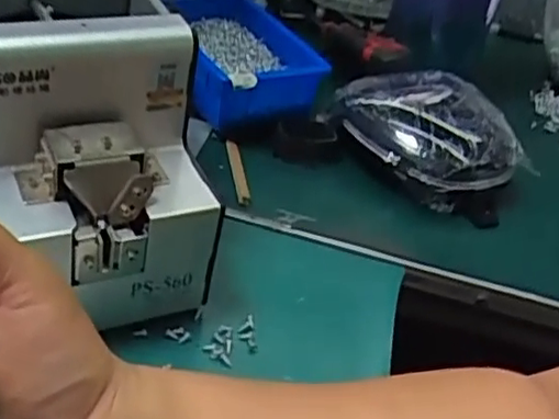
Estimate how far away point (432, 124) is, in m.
0.503
